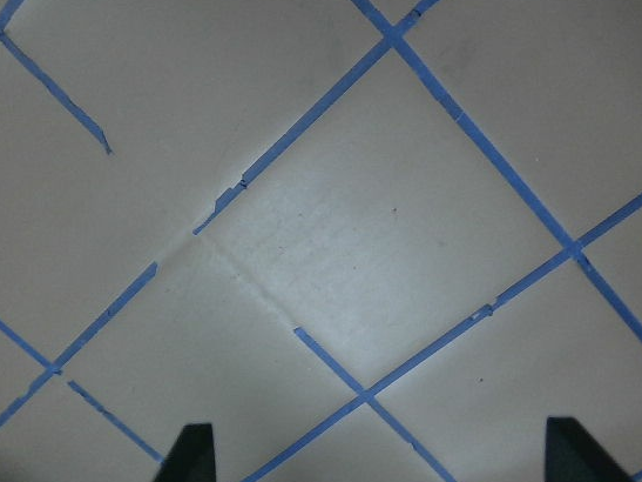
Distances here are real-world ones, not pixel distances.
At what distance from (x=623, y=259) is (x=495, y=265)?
0.362ft

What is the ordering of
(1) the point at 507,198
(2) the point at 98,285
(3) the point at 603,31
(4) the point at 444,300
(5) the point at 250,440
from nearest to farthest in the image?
(3) the point at 603,31 < (1) the point at 507,198 < (4) the point at 444,300 < (2) the point at 98,285 < (5) the point at 250,440

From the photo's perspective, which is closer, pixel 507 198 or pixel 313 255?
pixel 507 198

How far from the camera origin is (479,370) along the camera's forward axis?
53.0cm

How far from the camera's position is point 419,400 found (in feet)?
1.809

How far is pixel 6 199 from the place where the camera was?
0.532m

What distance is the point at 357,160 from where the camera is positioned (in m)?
0.471

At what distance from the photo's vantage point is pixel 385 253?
0.499m

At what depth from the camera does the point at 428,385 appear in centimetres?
54.4

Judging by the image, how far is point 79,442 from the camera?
2.082 feet

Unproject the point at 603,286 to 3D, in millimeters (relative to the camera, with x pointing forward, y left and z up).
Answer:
(482, -256, -41)

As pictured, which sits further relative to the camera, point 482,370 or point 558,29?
point 482,370

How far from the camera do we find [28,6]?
46.2cm

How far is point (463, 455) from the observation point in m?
0.570

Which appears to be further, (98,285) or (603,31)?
(98,285)

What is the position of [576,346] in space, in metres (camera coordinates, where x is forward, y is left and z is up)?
(0.507, -0.242, -0.100)

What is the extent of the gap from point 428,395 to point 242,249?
238 mm

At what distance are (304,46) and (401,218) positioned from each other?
169 millimetres

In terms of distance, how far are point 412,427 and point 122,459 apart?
33.5 centimetres

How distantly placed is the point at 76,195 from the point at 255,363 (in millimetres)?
238

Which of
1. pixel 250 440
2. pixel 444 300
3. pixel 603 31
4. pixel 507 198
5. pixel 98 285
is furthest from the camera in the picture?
pixel 250 440

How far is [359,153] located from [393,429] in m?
0.294

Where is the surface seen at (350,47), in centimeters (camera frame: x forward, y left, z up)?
(43.9, -2.4, 15.7)
